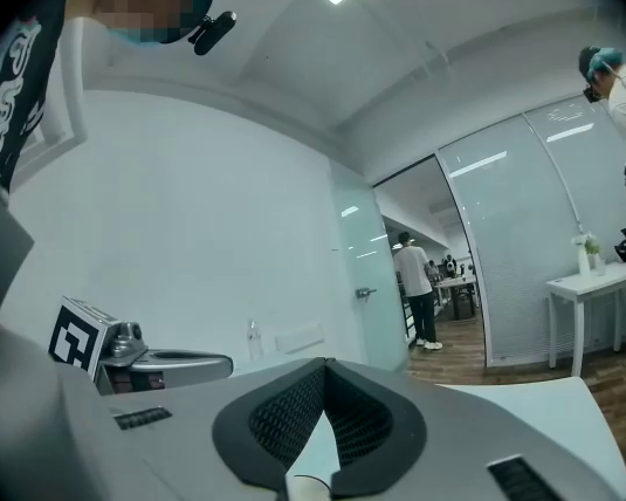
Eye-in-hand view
the point at <470, 194> depth from viewpoint - 132 cm.
the point at <483, 313> depth from viewpoint - 114 cm.
the point at <440, 222> depth from viewpoint - 323 cm.
the point at <385, 105> depth from viewpoint - 200 cm.
the point at <372, 150> depth from viewpoint - 219 cm.
the point at <359, 316> depth from viewpoint - 134 cm.
